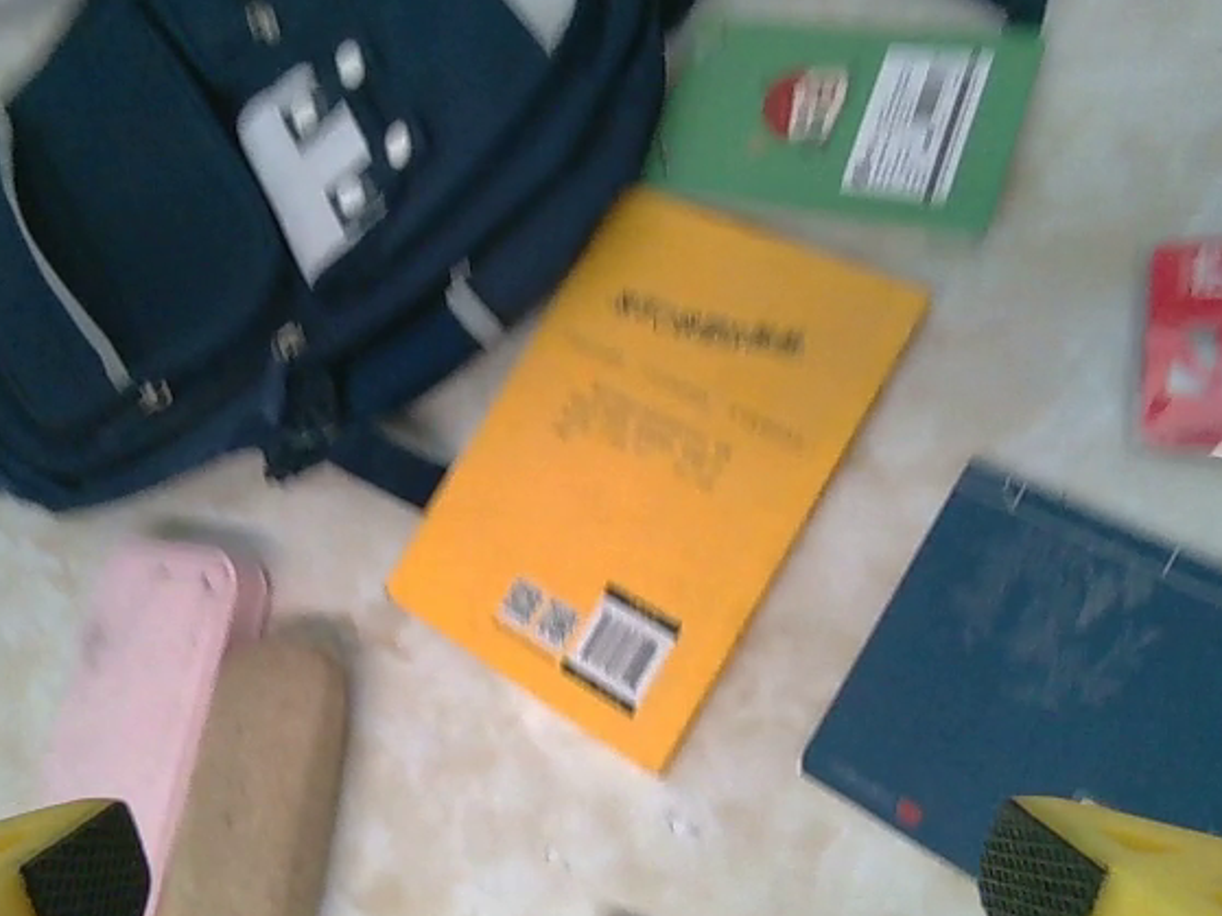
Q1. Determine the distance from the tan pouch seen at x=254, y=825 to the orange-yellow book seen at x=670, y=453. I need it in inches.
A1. ~8.8 inches.

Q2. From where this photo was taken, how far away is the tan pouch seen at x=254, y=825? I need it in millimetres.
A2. ~344 millimetres.

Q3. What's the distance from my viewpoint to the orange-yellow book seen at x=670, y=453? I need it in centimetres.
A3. ~34.2 centimetres.

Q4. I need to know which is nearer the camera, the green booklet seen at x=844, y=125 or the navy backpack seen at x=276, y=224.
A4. The green booklet.

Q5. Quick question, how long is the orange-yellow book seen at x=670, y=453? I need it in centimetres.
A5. ~20.9 centimetres.

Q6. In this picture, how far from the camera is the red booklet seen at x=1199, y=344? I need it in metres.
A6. ~0.290 metres.

